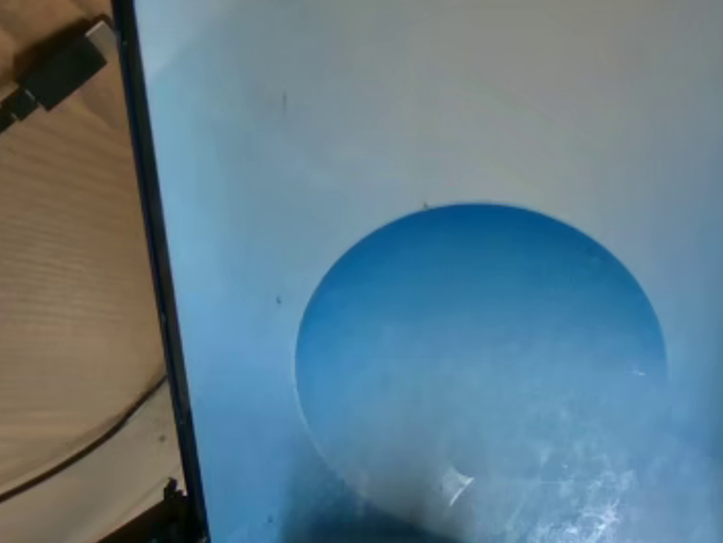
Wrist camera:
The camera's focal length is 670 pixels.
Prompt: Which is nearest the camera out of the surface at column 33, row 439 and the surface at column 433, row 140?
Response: the surface at column 433, row 140

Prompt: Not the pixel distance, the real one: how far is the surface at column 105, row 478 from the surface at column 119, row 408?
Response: 9.4 cm

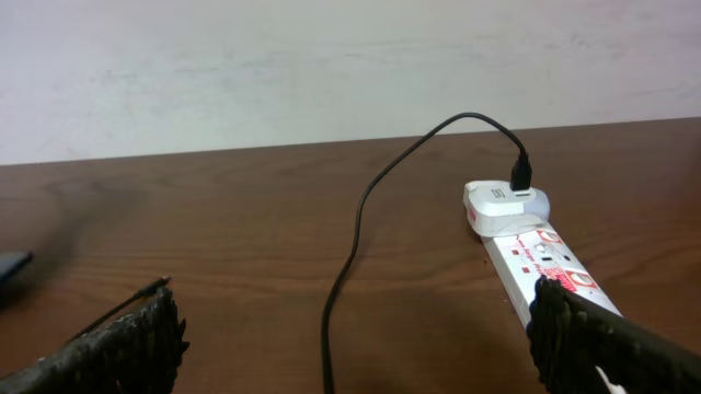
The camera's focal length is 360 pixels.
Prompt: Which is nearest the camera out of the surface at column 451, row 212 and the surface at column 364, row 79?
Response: the surface at column 451, row 212

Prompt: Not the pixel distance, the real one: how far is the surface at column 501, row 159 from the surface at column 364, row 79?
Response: 24.5 cm

